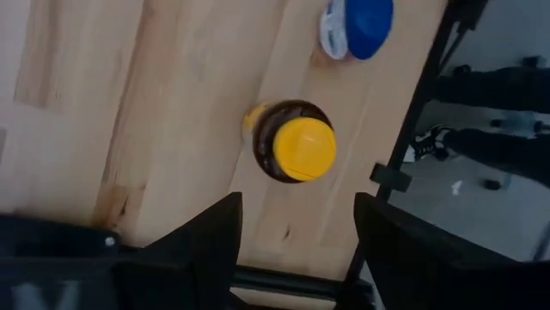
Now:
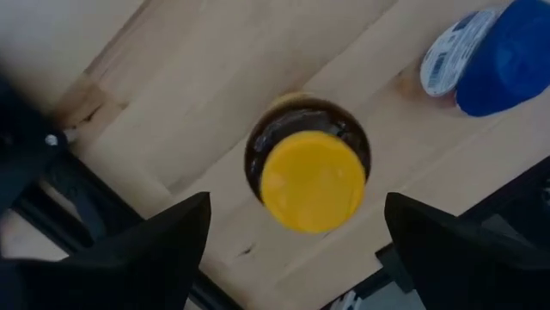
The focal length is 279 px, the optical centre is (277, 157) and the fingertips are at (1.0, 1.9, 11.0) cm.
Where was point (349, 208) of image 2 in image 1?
[333, 152]
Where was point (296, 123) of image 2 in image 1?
[275, 124]
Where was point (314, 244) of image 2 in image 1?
[327, 198]
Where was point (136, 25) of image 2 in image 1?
[122, 128]
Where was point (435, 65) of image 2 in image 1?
[329, 40]
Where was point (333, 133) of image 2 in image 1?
[298, 116]
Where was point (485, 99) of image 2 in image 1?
[366, 47]
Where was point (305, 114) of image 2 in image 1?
[276, 116]
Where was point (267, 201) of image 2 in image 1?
[288, 171]
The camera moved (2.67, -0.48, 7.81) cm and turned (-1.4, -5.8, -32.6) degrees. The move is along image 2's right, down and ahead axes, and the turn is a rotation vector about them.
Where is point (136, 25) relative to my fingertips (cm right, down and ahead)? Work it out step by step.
Match in image 1: (122, 128)
Lens distortion: small
Corrected for the turn = (122, 128) rotated by (1.4, 5.8, 32.6) degrees = (195, 54)
Parallax in x = 195 - 136 = 59 px
Pixels from centre = 195 - 277 = -82 px
Depth = (focal length * move right - pixels from centre * move ahead) / parallax = (279 * 2.67 - (-82) * 7.81) / 59 = (744.93 - (-640.42)) / 59 = 1385.35 / 59 = 23.5 cm
Right of the camera: about -12.1 cm
Down from the camera: about -11.2 cm
From the fingertips = (right, down, depth) - fingertips = (-12.1, -11.2, 23.5) - (1.0, 1.9, 11.0) = (-13.1, -13.1, 12.5) cm
Is that point where the fingertips would close? no
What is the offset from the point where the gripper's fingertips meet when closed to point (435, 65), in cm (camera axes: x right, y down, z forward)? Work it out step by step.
Match in image 1: (329, 40)
Lens distortion: small
Corrected for the turn = (329, 40) rotated by (1.4, 5.8, 32.6) degrees = (418, 85)
Parallax in y = 85 - 65 = 20 px
Pixels from centre = 85 - 157 = -72 px
Depth = (focal length * move down - pixels from centre * move ahead) / parallax = (279 * (-0.48) - (-72) * 7.81) / 20 = (-133.92 - (-562.32)) / 20 = 428.4 / 20 = 21.4 cm
Right of the camera: about 12.3 cm
Down from the camera: about -7.1 cm
From the fingertips = (right, down, depth) - fingertips = (12.3, -7.1, 21.4) - (1.0, 1.9, 11.0) = (11.3, -9.0, 10.4) cm
Is that point where the fingertips would close? no
